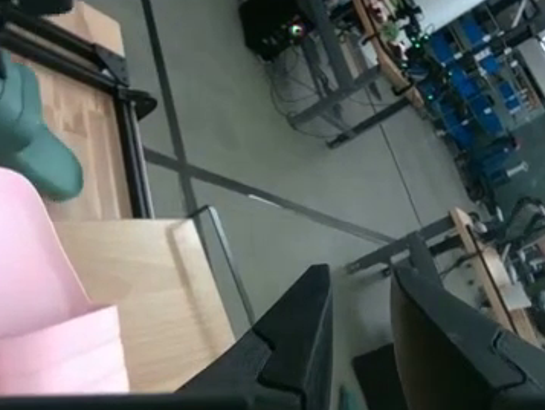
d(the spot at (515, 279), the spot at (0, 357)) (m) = 3.11
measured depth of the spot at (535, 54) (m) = 4.71
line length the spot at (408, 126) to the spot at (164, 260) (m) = 5.36
